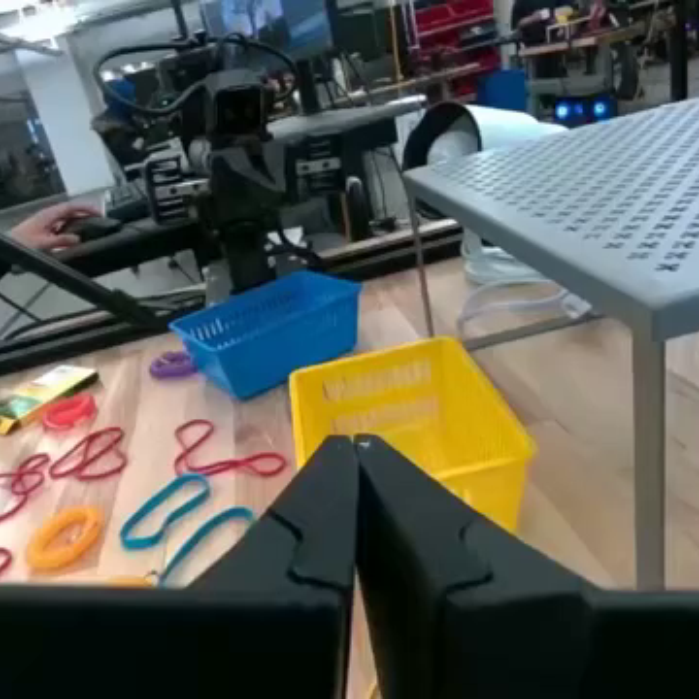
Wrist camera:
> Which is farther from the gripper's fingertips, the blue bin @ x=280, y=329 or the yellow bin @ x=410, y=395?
the blue bin
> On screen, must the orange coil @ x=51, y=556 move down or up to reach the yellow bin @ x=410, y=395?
up
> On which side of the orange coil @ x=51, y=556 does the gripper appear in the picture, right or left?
right
